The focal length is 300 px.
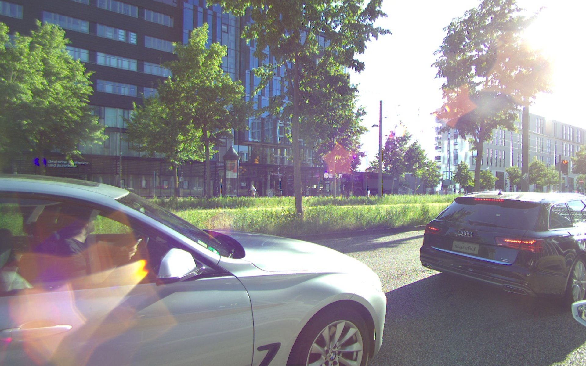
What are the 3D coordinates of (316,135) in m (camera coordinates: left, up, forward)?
(-1.54, 3.40, 21.53)

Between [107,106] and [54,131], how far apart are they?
656 inches

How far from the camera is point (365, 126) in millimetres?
23325

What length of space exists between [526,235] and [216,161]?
144ft

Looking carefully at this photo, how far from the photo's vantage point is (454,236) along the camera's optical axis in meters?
4.29

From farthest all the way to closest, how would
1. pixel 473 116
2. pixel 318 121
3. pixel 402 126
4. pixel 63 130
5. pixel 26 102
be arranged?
pixel 402 126
pixel 63 130
pixel 318 121
pixel 26 102
pixel 473 116

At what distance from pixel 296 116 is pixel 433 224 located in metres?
5.47

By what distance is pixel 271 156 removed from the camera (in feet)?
181

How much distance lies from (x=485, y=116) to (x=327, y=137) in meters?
11.4

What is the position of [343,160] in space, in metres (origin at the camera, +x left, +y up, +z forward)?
(-6.58, 3.31, 41.30)

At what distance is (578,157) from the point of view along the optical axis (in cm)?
5208

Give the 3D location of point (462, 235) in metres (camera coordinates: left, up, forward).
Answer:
(-2.31, -0.67, 4.16)

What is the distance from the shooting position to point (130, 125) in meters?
28.1

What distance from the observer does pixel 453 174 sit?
5348 cm

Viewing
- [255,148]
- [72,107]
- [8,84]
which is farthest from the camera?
[255,148]

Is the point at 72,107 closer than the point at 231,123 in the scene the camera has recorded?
No

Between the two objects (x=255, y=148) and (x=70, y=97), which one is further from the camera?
(x=255, y=148)

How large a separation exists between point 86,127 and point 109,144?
11.7 meters

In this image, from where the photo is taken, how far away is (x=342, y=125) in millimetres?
23288

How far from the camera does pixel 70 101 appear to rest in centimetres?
2453

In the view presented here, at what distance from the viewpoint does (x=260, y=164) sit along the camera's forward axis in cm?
4788

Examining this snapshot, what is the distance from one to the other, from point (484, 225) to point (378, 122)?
24.1 meters

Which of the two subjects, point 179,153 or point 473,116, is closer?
point 473,116
